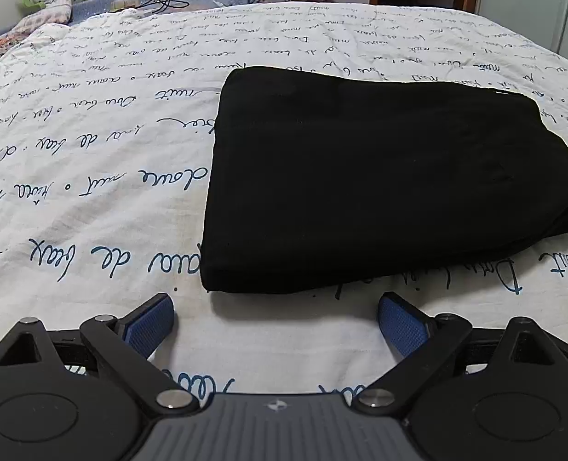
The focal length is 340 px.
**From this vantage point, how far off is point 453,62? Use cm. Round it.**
Close to 39 cm.

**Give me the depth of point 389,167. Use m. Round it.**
0.19 m from the camera.

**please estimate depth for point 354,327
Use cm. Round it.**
Somewhere near 14 cm.

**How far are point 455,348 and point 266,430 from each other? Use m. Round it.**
roughly 0.05 m

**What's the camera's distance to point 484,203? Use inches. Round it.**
6 in from the camera.

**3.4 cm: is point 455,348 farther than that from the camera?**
Yes

